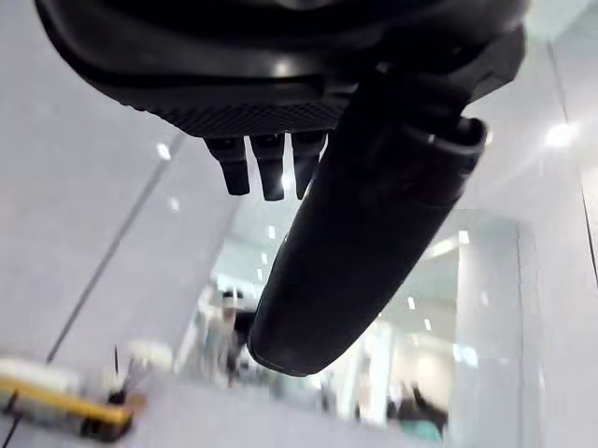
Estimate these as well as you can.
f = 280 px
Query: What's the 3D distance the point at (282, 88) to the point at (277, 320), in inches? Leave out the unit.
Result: 2.2
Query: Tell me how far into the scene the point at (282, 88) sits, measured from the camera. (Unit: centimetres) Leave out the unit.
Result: 5.1
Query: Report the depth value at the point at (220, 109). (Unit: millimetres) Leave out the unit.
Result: 57
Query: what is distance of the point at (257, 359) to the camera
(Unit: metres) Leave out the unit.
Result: 0.090
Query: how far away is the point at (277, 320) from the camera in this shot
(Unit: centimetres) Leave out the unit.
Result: 7.6
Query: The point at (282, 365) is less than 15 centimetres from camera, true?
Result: Yes
